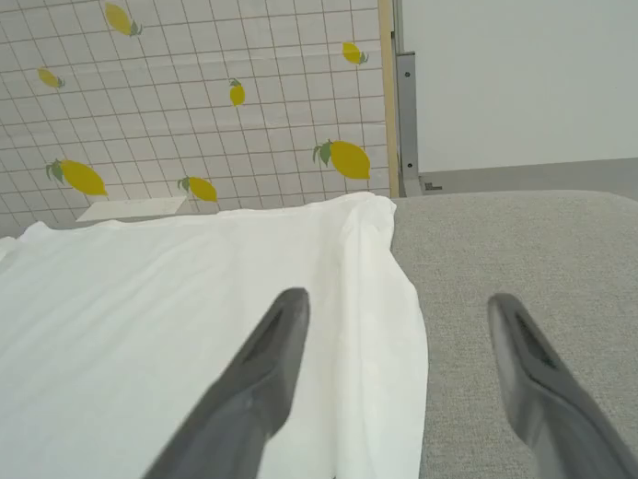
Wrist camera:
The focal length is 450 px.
Query: Need depth of the point at (447, 65) from the camera.
A: 1008 mm
B: 1615 mm
Result: A
Query: So how far away from us is the point at (64, 145) in this picture?
A: 1032 mm
B: 543 mm
Result: A
Query: Give the depth of the point at (425, 254) relative to the camera.
A: 699 mm
B: 390 mm
C: 1253 mm
D: 2245 mm
Result: B
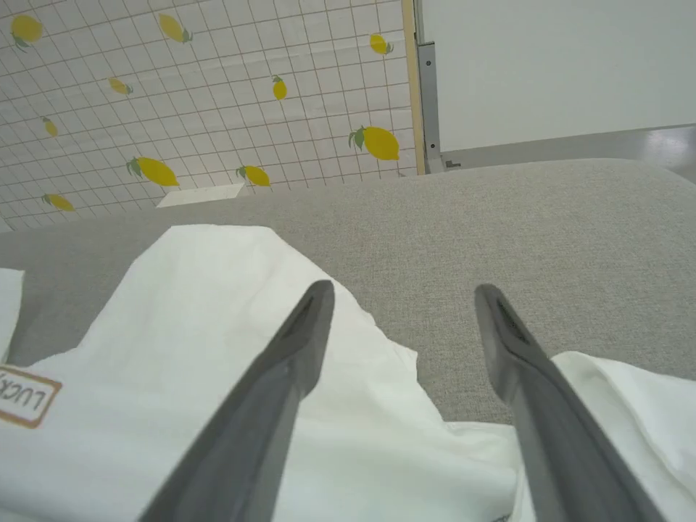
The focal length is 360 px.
Query: Need depth of the point at (342, 249) from the camera.
A: 958 mm
B: 657 mm
C: 309 mm
D: 450 mm
Result: C
Query: So how far away from us is the point at (54, 45) in this picture?
A: 795 mm
B: 517 mm
Result: A
Query: Give the depth of the point at (449, 282) relative to the camera.
A: 255 mm
B: 144 mm
Result: A
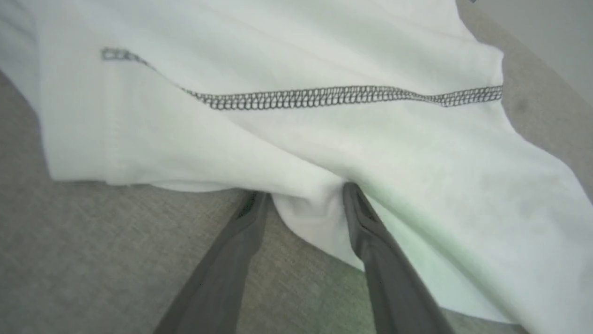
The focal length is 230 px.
Query: Need depth of the point at (260, 28) from the camera.
A: 102 mm
B: 156 mm
Result: A
Query: So how far away from us is the point at (461, 79) in this picture?
A: 40 mm
B: 58 mm
C: 83 mm
D: 119 mm
Result: D
Query: Give the depth of the point at (240, 111) relative to the camera.
A: 95 mm
B: 197 mm
C: 412 mm
D: 858 mm
Result: A
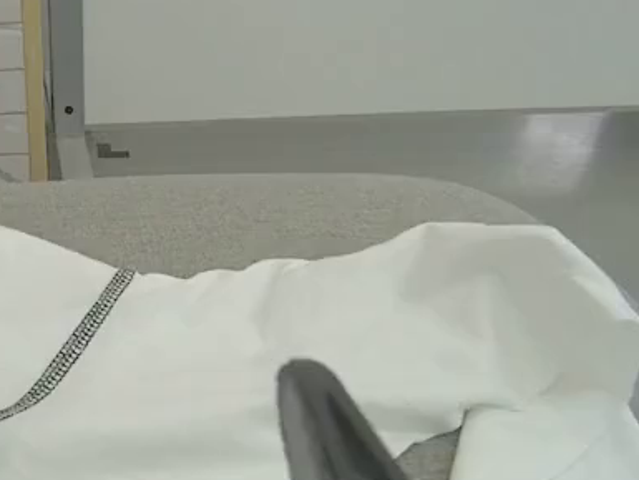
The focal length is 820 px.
Query: Need depth of the point at (92, 279) from the camera.
A: 330 mm
B: 177 mm
Result: A
Query: So how far away from us is the point at (68, 437) in this picture?
A: 256 mm
B: 155 mm
C: 696 mm
D: 422 mm
Result: A
Query: Give the depth of the point at (603, 14) relative to the camera.
A: 843 mm
B: 1231 mm
Result: B
